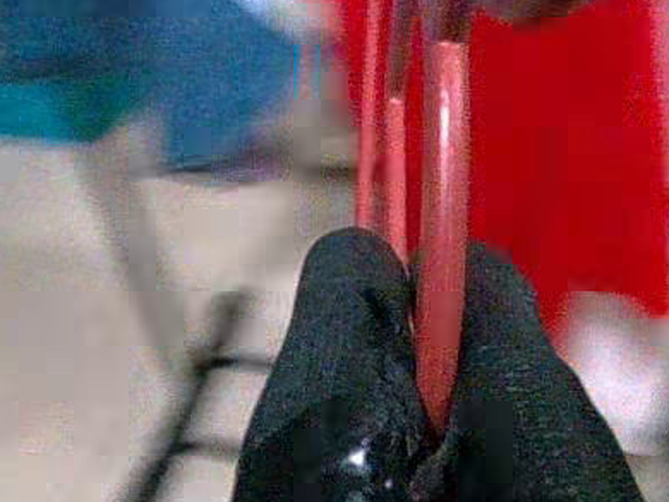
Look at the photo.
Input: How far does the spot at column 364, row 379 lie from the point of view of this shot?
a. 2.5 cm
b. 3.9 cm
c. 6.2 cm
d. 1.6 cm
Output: c
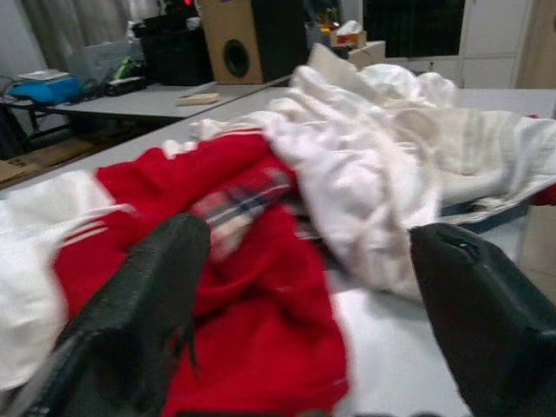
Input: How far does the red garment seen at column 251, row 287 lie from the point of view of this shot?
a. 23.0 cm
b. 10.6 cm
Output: a
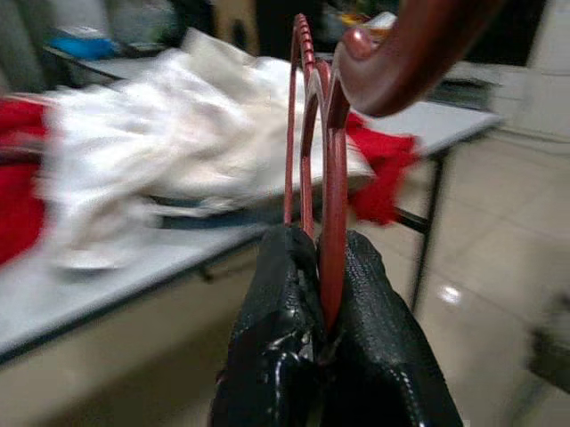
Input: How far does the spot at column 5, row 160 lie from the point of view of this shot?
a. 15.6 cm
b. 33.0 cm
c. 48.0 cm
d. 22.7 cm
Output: b
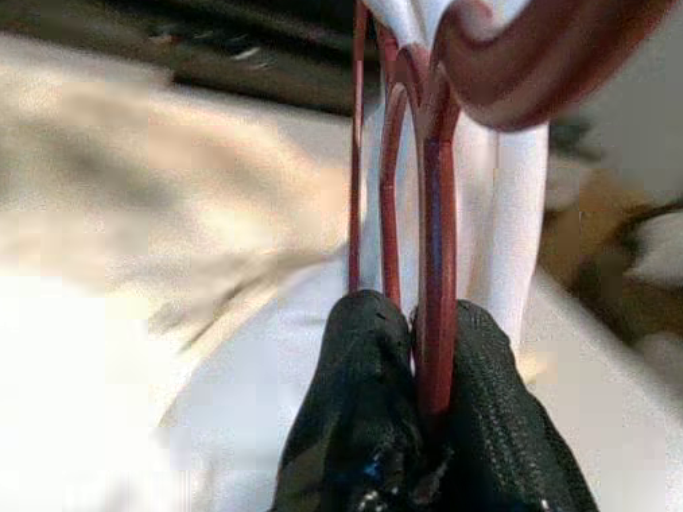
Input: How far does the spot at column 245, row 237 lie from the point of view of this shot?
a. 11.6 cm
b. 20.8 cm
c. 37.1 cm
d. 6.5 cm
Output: c
